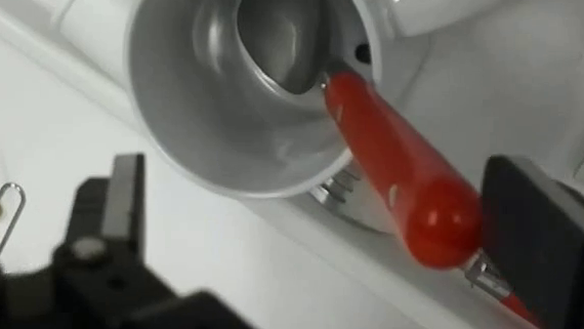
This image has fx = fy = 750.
> Of the two, the red-handled metal fork seen at (355, 200) and the pale grey cylindrical mug seen at (193, 97), which one is farther back?
The red-handled metal fork.
> I wonder if pixel (566, 204) is further away from the camera than pixel (167, 57). (yes/no)
No.
> how about pixel (137, 319), is it farther than 1.9 in from the camera
(yes/no)
Yes.
> Which of pixel (163, 24) and pixel (190, 263) is at the front, depth-wise?
Pixel (163, 24).
